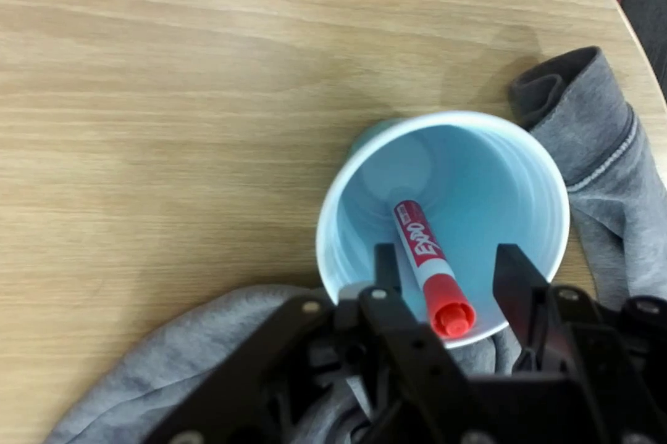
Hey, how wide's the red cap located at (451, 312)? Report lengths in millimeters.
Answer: approximately 17 mm
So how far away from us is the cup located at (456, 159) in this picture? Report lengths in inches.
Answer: approximately 10.1 in
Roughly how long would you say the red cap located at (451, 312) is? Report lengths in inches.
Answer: approximately 1.1 in
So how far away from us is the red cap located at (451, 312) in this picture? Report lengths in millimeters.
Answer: approximately 181 mm
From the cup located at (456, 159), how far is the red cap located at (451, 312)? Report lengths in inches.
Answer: approximately 4.2 in
